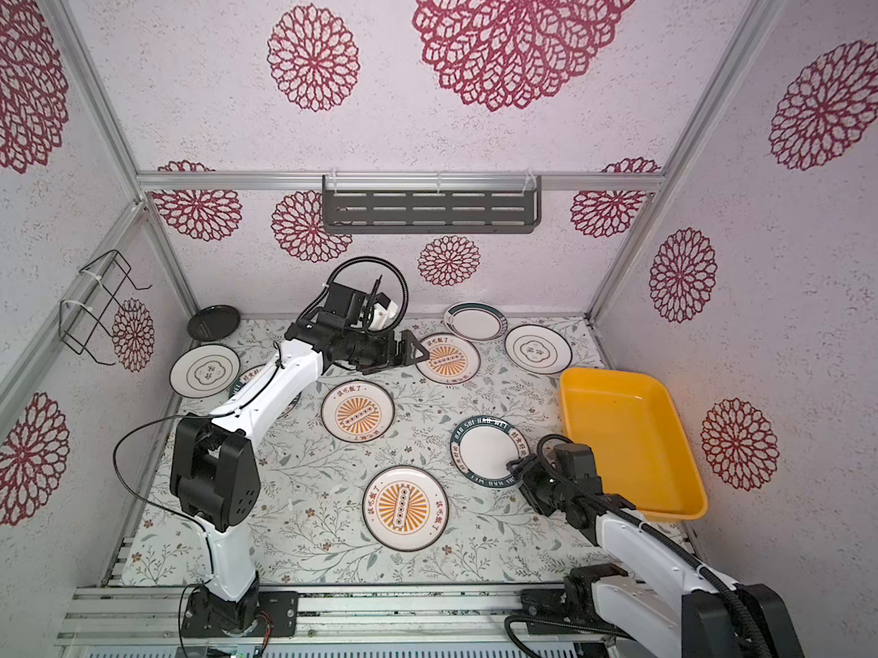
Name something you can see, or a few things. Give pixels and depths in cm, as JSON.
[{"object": "small black dish", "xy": [215, 323], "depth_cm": 121.6}]
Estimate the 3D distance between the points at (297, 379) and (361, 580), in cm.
45.1
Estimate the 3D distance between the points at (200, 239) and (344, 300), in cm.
61.1
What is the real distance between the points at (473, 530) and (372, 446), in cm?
28.2
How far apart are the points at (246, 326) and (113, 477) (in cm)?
78.2
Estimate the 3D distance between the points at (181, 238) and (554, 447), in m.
0.997
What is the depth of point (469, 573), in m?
0.803
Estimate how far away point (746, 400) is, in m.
0.782
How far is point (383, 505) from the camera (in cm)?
88.2
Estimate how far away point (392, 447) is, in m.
0.971
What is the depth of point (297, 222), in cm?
105.5
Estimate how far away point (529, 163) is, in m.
0.943
